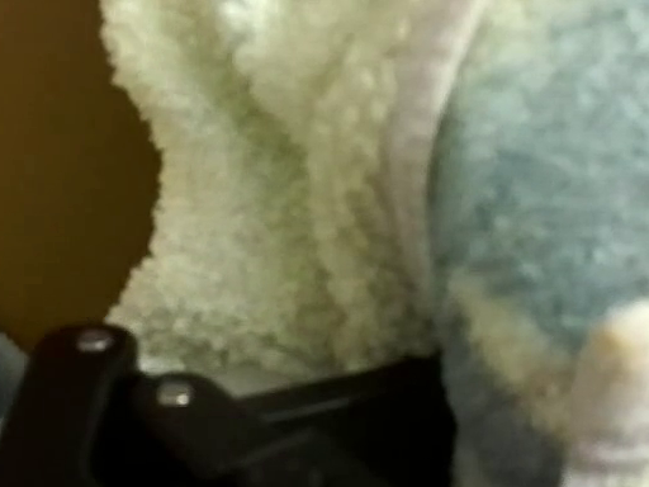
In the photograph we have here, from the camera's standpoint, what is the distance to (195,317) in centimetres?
14.3

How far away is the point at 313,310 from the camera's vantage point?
0.466 feet

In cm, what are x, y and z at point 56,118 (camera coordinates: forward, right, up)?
(37.4, -10.8, 5.1)

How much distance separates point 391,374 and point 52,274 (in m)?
0.28

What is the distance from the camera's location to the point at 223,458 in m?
0.10

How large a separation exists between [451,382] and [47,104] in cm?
29.0

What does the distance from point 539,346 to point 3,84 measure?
31.1cm

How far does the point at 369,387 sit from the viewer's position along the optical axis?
124 millimetres

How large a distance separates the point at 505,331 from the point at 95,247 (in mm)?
291

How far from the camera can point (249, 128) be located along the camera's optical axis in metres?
0.14

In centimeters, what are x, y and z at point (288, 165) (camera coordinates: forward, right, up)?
(14.1, -0.6, 1.2)

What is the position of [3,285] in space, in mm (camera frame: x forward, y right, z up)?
(382, -133, -17)

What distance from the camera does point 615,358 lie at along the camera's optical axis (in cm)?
10.4

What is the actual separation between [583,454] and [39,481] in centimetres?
6.1

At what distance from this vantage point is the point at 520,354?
0.11 metres

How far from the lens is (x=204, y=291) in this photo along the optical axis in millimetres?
143

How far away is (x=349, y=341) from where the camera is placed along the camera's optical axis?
0.14 meters
